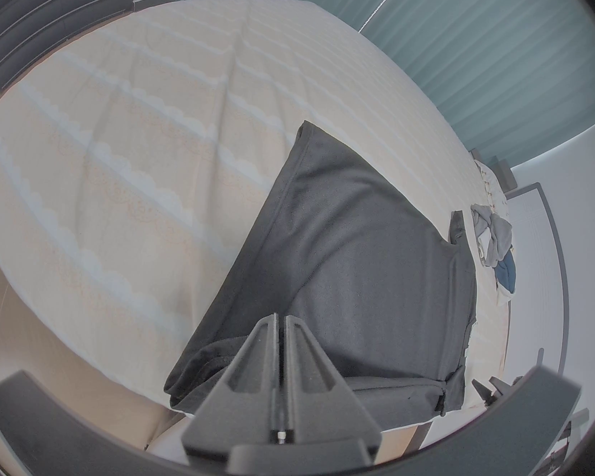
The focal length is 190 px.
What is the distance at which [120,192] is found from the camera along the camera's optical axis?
109mm

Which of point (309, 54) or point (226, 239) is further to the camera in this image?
point (309, 54)

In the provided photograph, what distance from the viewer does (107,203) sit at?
10.2 centimetres

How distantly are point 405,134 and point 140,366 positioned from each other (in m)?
0.585

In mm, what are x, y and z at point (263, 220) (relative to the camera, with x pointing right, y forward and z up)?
(-30, 162, 16)

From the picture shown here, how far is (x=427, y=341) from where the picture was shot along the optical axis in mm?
252

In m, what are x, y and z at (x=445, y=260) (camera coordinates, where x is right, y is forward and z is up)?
(0.300, 0.327, -0.049)

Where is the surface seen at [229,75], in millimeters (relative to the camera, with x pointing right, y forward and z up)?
(-86, 182, 213)

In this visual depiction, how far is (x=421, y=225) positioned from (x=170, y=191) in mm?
362

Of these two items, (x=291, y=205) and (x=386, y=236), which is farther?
(x=386, y=236)

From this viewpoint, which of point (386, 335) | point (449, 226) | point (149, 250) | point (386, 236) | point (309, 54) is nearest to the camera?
point (149, 250)

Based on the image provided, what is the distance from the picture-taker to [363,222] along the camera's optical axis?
22.0 centimetres

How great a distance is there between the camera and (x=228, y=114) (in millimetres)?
170

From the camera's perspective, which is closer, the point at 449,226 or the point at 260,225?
the point at 260,225

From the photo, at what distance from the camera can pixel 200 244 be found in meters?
0.135

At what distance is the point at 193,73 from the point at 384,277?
0.351 m

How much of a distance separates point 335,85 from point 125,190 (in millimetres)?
376

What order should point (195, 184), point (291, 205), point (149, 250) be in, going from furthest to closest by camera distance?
point (291, 205)
point (195, 184)
point (149, 250)

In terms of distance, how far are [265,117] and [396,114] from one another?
397 millimetres

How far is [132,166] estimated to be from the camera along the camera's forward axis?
0.116 metres

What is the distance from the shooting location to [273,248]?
6.25 inches

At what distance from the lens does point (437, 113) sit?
77.3 cm

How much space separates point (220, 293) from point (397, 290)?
0.710 feet
